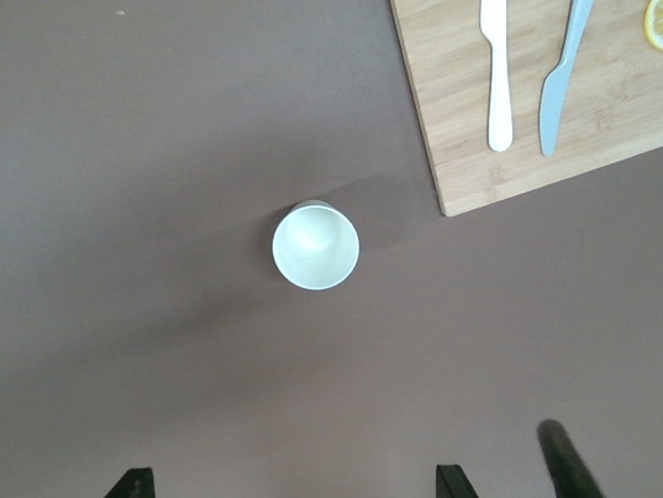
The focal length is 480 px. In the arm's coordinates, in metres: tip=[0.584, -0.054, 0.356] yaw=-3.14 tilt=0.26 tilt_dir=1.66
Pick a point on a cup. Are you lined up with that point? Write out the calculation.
Cup: pixel (316, 241)
Spot straight below the gripper: (303, 237)
Error right in the image ~ 0.013 m
Error up in the image ~ -0.005 m
Image right, in the arm's axes = (cos(yaw), sin(yaw)) = (cos(-3.14), sin(-3.14)) = (-1.000, -0.002)
Image up, in the arm's axes = (-sin(yaw), cos(yaw)) = (0.002, -1.000)
Move = error right * image right + error up * image up = 0.013 * (-1.000, -0.002) + (-0.005) * (0.002, -1.000) = (-0.013, 0.005) m
Goal = tip + move = (0.584, -0.054) + (-0.013, 0.005) = (0.571, -0.049) m
Length of the move = sqrt((-0.013)**2 + 0.005**2) = 0.014 m
Lined up (within 0.02 m)? 0.014 < 0.02, so yes
